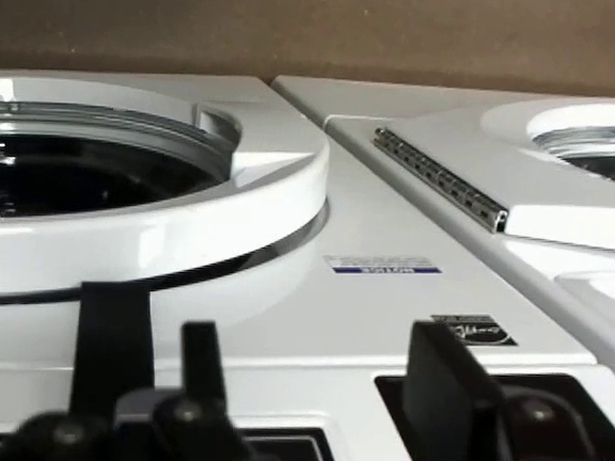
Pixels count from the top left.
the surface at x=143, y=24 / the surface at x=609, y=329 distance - 31 inches
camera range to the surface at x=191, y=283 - 18 inches
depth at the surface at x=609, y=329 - 19 inches
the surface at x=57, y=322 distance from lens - 15 inches
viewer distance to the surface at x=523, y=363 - 17 inches
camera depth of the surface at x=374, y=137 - 34 inches
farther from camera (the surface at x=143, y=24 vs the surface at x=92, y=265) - the surface at x=143, y=24
